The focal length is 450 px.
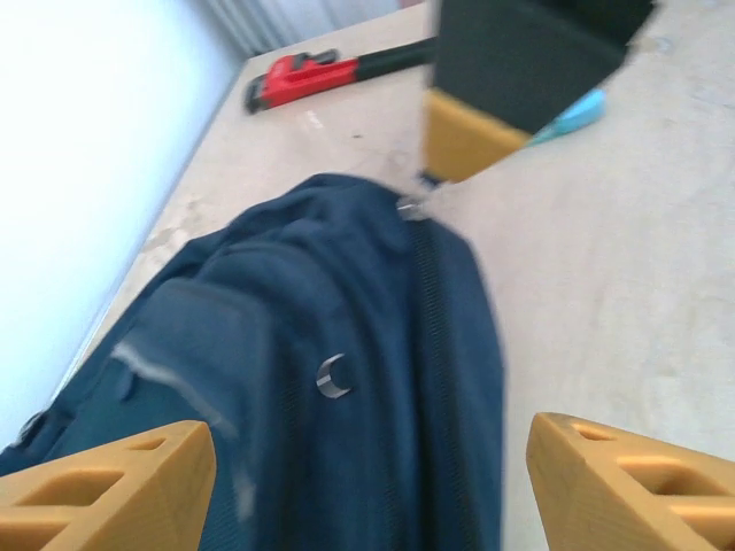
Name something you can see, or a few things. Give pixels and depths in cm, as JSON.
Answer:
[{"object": "blue fabric", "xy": [345, 379], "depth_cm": 17.3}]

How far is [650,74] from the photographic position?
1.076ft

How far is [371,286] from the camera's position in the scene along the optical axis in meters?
0.178

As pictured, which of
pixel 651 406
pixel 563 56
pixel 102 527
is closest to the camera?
pixel 102 527

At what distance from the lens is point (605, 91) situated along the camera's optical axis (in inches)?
13.29

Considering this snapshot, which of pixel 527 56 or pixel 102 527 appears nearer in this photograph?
pixel 102 527

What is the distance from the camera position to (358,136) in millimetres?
443

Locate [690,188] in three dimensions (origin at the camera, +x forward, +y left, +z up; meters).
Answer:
(0.269, -0.199, 0.051)

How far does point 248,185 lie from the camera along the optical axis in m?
0.486

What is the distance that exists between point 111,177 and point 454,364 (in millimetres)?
545

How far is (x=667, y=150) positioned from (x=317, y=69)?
369mm

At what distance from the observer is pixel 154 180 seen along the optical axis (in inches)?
24.17

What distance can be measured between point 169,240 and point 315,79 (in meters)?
0.246

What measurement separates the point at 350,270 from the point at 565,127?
236mm

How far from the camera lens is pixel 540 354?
0.842 ft

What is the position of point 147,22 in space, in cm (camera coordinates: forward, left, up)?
(60.7, 29.5, 34.3)

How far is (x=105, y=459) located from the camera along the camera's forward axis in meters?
0.074

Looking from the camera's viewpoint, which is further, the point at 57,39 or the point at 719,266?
the point at 57,39
